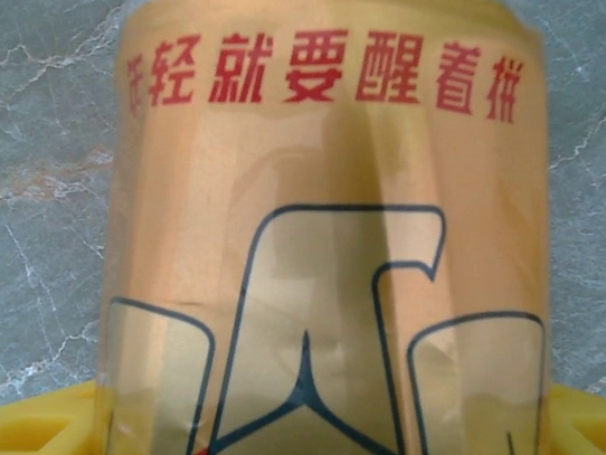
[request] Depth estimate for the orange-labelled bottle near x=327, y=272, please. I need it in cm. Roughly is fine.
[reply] 5 cm.
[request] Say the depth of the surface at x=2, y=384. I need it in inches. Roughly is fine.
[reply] Its depth is about 5 in.
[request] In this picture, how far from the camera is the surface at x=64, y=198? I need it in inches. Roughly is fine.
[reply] Roughly 5 in.
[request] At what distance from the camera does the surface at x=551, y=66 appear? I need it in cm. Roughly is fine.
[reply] The surface at x=551, y=66 sits about 10 cm away.
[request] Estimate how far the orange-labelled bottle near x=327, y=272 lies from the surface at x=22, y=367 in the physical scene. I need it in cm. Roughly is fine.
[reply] Estimated: 11 cm.
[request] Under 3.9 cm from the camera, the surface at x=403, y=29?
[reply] no
